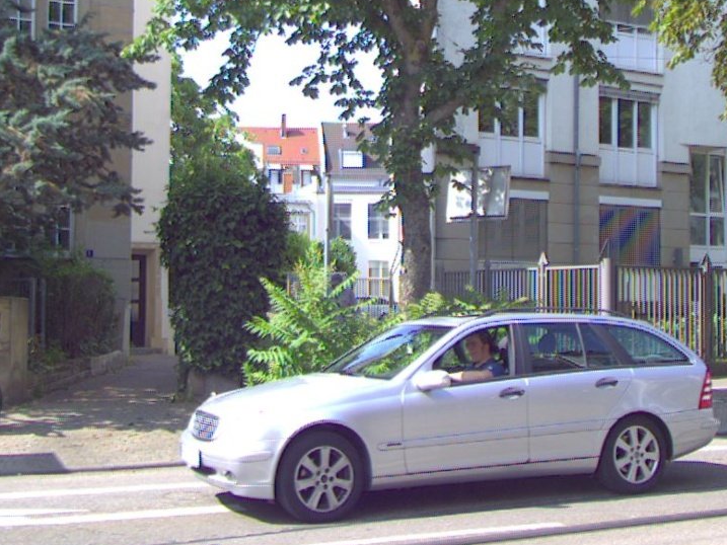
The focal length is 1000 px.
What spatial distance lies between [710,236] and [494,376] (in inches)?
1046

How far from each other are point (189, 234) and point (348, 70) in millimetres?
3254

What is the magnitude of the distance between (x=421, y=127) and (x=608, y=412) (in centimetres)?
537

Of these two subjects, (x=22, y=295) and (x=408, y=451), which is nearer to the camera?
(x=408, y=451)

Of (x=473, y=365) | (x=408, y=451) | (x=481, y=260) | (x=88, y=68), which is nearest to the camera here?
(x=408, y=451)

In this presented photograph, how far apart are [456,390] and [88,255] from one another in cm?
1391

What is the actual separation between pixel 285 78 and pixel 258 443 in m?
8.30

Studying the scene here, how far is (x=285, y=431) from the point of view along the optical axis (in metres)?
6.91

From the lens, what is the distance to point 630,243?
27022 mm

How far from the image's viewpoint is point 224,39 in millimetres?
13139

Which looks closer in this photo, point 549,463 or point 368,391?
point 368,391

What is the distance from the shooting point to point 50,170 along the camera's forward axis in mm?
12463

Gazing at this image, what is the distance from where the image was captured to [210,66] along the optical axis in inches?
507

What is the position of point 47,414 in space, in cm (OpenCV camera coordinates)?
(-393, 169, 1216)

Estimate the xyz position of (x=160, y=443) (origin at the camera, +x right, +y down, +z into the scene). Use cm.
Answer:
(-221, 178, 1073)

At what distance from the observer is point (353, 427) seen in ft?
23.8

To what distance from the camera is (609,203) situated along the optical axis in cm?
2666

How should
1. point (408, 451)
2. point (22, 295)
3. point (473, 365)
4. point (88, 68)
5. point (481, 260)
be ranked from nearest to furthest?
1. point (408, 451)
2. point (473, 365)
3. point (88, 68)
4. point (22, 295)
5. point (481, 260)

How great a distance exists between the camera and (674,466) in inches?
356

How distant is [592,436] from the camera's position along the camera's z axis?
7.99 meters

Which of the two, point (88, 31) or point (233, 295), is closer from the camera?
point (88, 31)

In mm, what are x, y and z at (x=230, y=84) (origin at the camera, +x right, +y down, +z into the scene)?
(-1783, -2409, 13210)

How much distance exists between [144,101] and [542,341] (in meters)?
19.5
